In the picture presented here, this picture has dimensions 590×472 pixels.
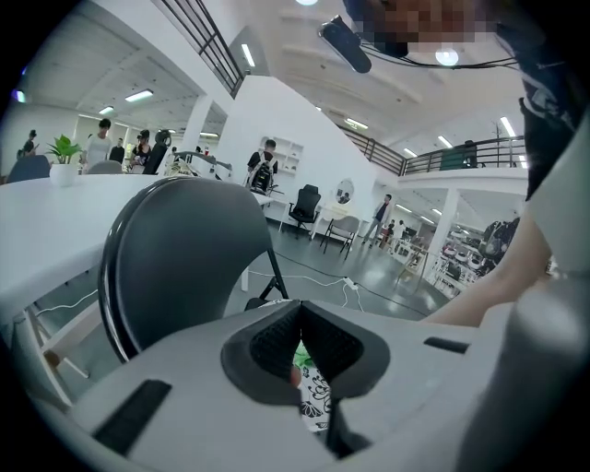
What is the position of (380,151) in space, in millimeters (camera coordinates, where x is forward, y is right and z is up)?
(4143, 3000, 2974)

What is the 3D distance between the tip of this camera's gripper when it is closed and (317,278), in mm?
1528

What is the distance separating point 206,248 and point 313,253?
214.6 cm

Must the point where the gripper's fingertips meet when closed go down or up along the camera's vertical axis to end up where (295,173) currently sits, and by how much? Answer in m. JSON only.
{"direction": "up", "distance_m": 1.371}

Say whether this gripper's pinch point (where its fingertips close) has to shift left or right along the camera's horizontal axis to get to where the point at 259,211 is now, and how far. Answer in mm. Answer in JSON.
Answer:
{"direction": "left", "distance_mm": 111}

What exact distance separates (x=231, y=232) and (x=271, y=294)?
1017mm

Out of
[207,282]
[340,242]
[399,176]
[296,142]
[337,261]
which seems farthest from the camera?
[399,176]

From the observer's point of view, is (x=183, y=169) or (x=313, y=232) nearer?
(x=183, y=169)

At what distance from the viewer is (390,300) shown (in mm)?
1520

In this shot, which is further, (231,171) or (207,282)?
(231,171)

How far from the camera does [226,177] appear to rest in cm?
263.9

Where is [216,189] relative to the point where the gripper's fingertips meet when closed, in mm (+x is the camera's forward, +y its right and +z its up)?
(72, -126, 119)

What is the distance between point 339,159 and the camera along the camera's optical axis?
286.8 centimetres

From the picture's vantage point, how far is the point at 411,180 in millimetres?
3625

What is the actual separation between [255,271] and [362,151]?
16.685 ft

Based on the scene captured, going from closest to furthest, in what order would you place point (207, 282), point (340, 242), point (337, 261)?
1. point (207, 282)
2. point (337, 261)
3. point (340, 242)

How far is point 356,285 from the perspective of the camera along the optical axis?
1650mm

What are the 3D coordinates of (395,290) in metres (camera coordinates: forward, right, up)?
(1.798, 1.511, -0.879)

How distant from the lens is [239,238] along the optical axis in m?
0.23

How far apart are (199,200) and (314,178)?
10.197 feet

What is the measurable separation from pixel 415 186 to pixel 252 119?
4983 mm

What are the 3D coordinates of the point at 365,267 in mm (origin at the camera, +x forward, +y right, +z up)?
(2330, 1239, -613)

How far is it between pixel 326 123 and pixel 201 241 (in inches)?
142.72

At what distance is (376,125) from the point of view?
514.6cm

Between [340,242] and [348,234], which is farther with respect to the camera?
[340,242]

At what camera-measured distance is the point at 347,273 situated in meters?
1.90

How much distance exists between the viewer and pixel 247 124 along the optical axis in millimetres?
2558
